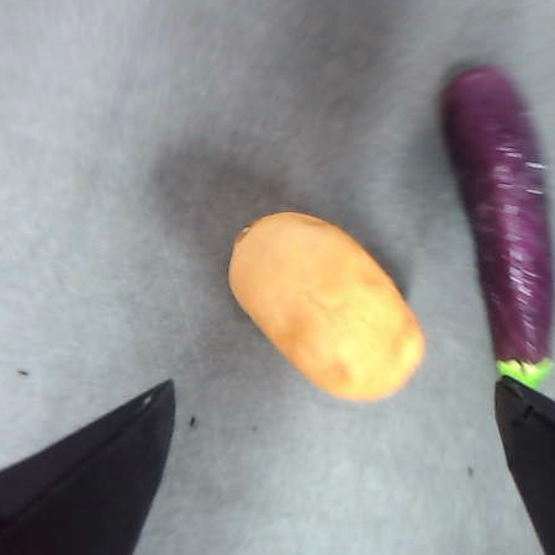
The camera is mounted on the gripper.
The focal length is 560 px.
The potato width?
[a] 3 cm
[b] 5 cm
[b]

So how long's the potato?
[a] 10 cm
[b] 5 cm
[a]

